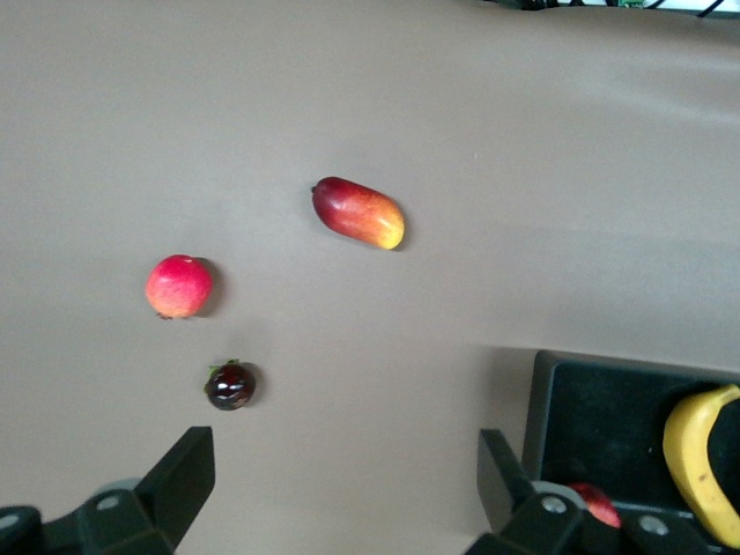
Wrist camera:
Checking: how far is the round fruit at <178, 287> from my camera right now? 0.543 metres, roughly.
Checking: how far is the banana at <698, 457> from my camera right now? 0.501 metres, roughly.
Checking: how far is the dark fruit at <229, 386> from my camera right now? 0.559 metres, roughly.
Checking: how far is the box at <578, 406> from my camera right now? 0.555 metres, roughly.
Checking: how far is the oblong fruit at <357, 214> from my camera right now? 0.523 metres, roughly.
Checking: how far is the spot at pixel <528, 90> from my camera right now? 0.545 metres, roughly.
